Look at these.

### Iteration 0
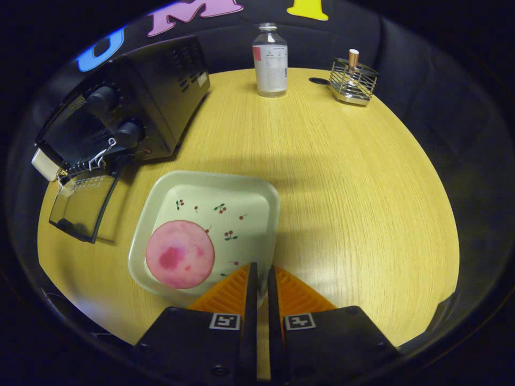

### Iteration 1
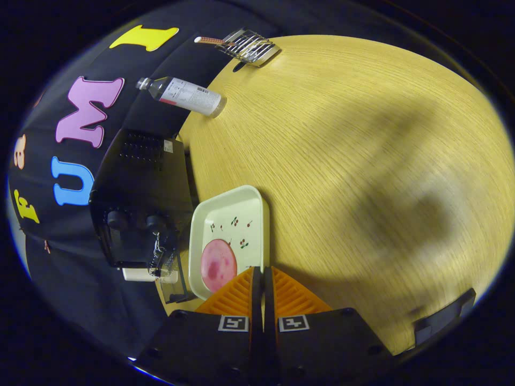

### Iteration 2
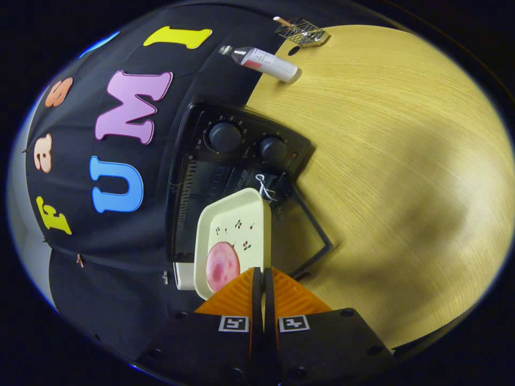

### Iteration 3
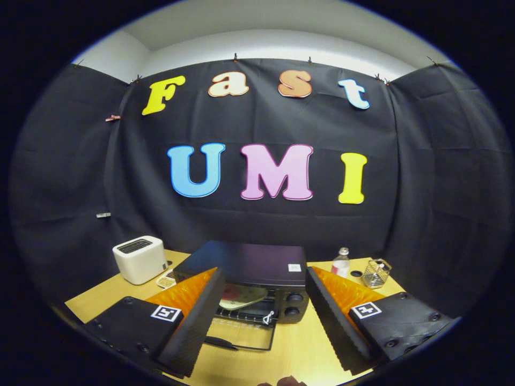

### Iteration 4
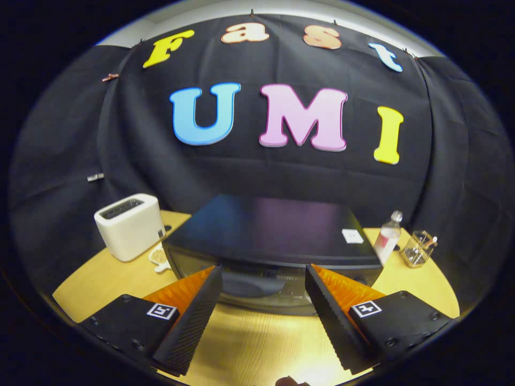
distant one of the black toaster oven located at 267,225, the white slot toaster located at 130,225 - the white slot toaster
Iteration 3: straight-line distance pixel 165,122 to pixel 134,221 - 69.1 cm
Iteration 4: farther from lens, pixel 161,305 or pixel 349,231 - pixel 349,231
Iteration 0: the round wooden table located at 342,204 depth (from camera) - 17.3 cm
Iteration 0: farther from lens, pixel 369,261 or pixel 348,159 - pixel 348,159
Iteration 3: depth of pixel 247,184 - 85.3 cm
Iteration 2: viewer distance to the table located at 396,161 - 14.9 cm
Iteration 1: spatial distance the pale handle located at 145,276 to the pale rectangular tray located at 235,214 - 67.5 cm
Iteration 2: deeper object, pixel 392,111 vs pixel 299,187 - pixel 299,187
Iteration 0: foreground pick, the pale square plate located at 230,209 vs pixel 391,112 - the pale square plate located at 230,209
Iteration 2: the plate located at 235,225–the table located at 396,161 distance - 21.1 cm
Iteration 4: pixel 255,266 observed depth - 20.1 cm
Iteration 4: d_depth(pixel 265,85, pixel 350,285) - 48.8 cm
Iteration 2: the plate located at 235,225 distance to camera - 20.8 cm
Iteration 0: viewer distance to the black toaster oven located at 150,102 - 13.8 cm
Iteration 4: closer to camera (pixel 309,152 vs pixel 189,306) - pixel 189,306
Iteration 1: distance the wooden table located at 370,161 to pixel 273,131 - 12.0 cm
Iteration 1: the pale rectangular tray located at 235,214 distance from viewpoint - 21.3 cm
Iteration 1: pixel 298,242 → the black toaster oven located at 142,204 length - 22.1 cm
